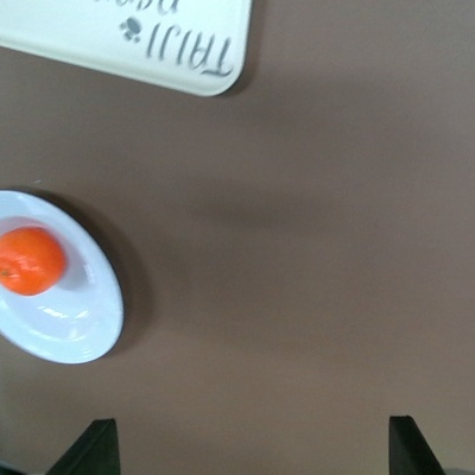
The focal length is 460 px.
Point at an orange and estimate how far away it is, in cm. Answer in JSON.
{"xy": [27, 258], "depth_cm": 48.1}
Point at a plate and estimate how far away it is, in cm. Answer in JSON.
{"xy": [70, 323], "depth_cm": 55.2}
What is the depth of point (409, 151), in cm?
37.7
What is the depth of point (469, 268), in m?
0.405
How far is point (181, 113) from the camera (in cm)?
41.9
